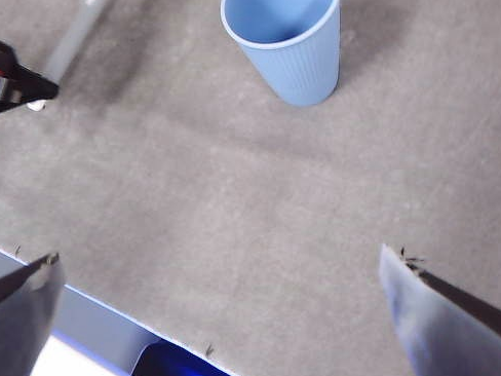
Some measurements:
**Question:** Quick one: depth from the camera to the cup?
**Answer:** ~36.5 centimeters

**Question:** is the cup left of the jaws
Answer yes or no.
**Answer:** no

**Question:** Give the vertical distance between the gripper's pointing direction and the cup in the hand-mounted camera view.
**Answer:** up: 6.8 centimeters

